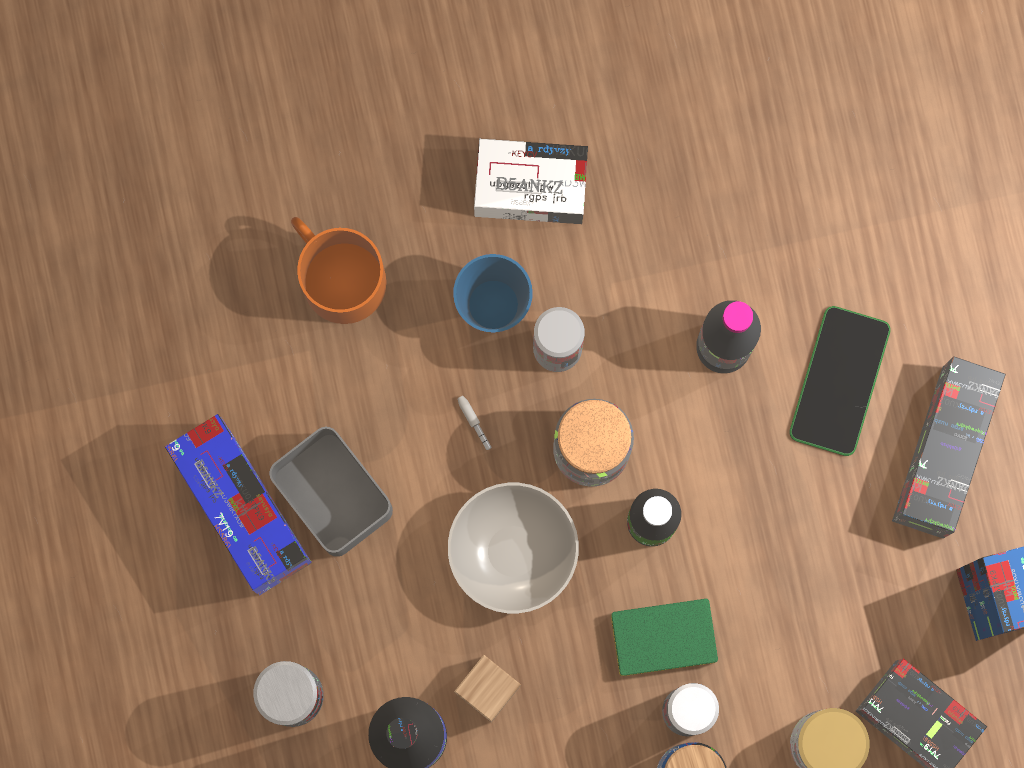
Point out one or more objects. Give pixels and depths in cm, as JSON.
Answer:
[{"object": "jar", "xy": [593, 442], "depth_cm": 335.1}, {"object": "box", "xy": [530, 181], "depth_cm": 345.2}]

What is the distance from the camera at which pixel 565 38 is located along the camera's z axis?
11.603 ft

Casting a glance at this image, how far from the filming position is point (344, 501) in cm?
347.2

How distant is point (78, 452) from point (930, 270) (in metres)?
0.946

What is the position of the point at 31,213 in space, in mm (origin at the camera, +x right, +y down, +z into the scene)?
(-524, -186, 3514)

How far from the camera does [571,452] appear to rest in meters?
3.349

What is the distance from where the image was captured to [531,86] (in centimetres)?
353.0

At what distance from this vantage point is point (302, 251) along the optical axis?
341.9 centimetres

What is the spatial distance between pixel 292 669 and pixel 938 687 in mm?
677

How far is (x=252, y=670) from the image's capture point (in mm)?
3454

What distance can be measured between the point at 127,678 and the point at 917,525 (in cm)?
86.1

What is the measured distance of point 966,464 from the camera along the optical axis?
133.34 inches

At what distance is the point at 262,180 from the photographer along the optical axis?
3.518m

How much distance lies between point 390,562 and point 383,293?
291 mm

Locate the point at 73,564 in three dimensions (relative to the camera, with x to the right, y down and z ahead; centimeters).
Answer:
(-47.2, 19.4, 346.8)
